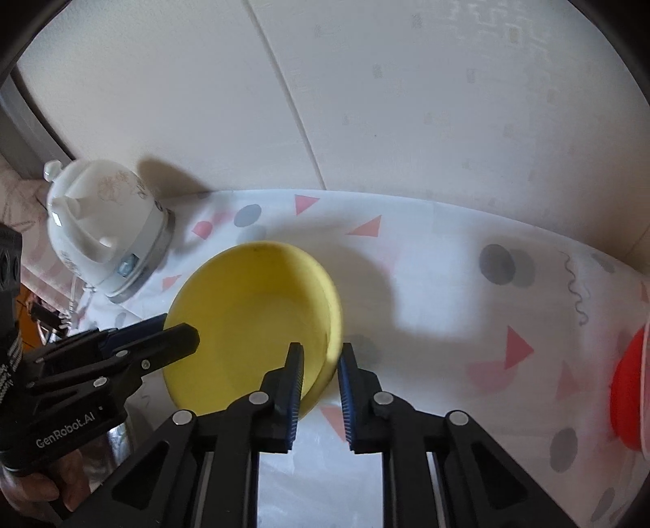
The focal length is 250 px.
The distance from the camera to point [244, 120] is 17.7 cm.
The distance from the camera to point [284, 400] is 7.9 cm.
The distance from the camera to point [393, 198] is 19.6 cm.
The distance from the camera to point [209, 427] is 6.5 cm.
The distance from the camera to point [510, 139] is 11.4 cm.
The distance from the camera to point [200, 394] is 13.1 cm.
